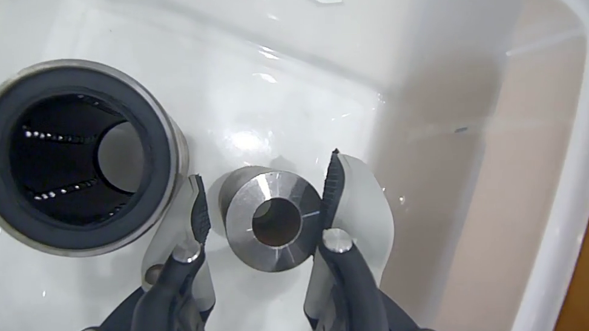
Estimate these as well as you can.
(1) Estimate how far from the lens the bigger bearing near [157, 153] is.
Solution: 7.8cm
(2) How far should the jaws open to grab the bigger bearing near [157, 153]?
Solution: 5.1cm
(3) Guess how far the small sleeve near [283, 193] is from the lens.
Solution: 10.5cm
